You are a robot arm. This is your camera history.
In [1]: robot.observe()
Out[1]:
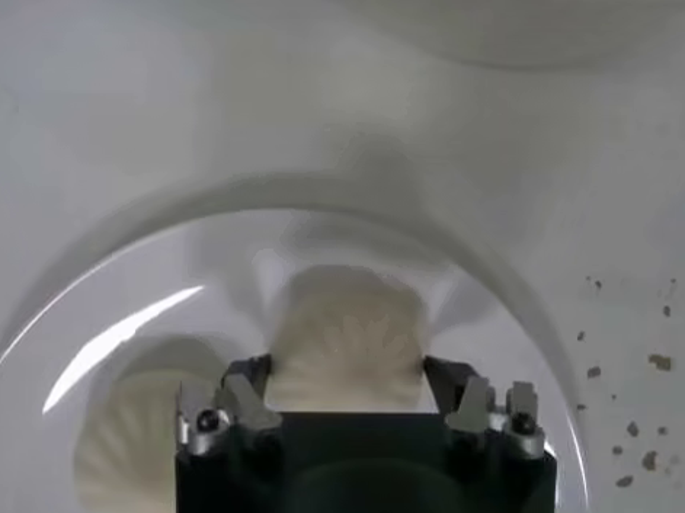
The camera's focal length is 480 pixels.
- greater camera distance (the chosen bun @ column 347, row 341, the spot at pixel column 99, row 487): chosen bun @ column 347, row 341
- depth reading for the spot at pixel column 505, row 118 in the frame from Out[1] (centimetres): 28
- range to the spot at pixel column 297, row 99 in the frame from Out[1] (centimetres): 26
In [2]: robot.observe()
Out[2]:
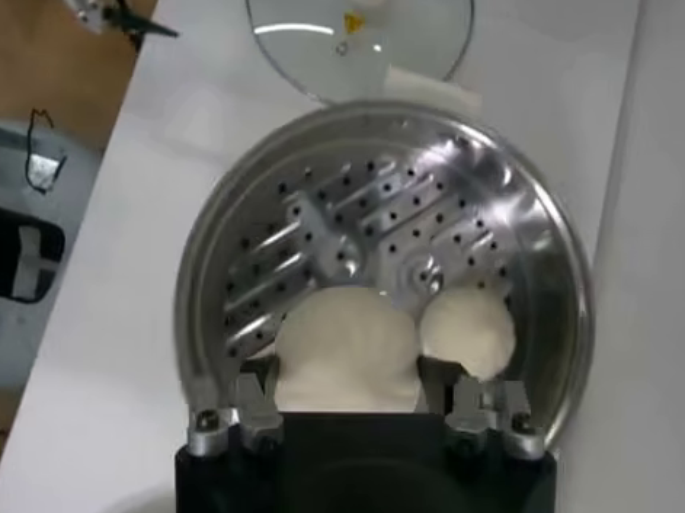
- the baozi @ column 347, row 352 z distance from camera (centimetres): 24
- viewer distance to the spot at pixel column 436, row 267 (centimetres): 42
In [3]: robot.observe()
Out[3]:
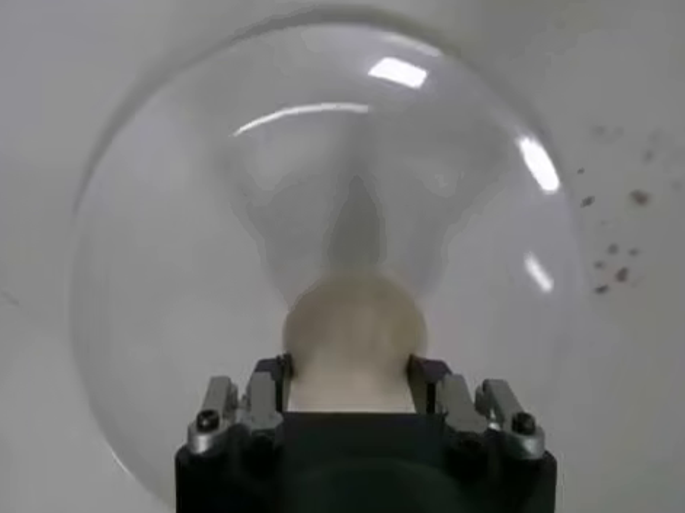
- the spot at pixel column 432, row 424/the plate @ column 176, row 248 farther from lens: plate @ column 176, row 248
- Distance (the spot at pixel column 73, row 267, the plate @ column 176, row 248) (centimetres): 5
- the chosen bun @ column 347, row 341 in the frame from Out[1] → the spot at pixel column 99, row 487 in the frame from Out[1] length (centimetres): 12
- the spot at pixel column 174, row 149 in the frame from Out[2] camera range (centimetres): 55
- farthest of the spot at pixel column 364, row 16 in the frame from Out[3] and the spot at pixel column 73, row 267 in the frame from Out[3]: spot at pixel column 364, row 16 in the frame from Out[3]
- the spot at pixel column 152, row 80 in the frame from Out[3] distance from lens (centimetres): 27
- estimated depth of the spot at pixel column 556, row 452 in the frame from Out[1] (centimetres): 26
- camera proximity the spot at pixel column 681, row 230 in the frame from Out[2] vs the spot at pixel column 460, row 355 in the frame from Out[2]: spot at pixel column 460, row 355 in the frame from Out[2]
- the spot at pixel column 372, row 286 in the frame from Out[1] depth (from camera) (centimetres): 25
